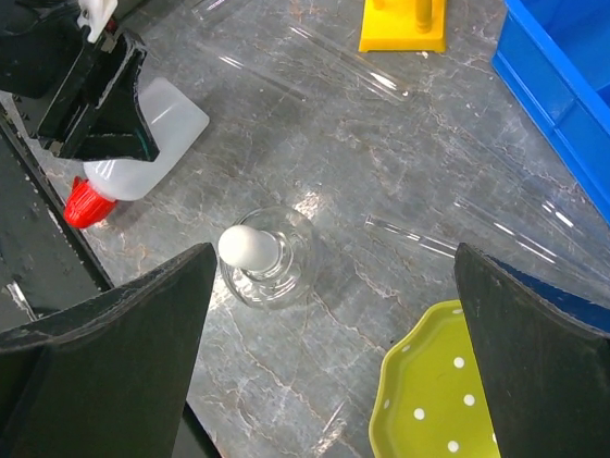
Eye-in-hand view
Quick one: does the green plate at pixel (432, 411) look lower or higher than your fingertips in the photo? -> lower
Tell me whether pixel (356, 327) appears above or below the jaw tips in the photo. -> below
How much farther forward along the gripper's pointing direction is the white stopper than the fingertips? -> roughly 0.064 m
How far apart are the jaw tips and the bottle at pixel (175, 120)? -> roughly 0.295 m
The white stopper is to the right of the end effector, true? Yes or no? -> no
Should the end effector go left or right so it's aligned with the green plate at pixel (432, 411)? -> right
